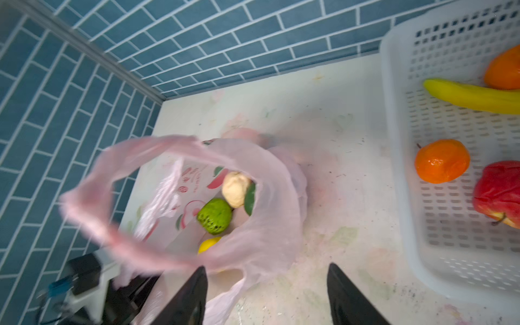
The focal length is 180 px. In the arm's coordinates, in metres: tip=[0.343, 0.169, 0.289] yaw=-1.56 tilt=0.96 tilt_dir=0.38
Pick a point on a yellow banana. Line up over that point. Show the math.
Yellow banana: pixel (479, 98)
Going straight down, the gripper lands at: (334, 258)
Error right in the picture: about 0.237 m
Error up in the picture: about 0.203 m
Picture right, in the arm's axes = (cos(yaw), sin(yaw)) = (cos(-1.56), sin(-1.56)) = (0.011, -1.000)
Picture up, in the arm's axes = (-sin(yaw), cos(yaw)) = (1.000, 0.011)
Move = error right * picture right + error up * picture up = 0.237 * (0.011, -1.000) + 0.203 * (1.000, 0.011) = (0.206, -0.235) m
New position = tip + move = (0.343, 0.169) + (0.206, -0.235) = (0.549, -0.066) m
Length of the move = sqrt(0.206^2 + (-0.235)^2) = 0.313 m
Lined up before the move (within 0.02 m)? 0.313 >= 0.02, so no
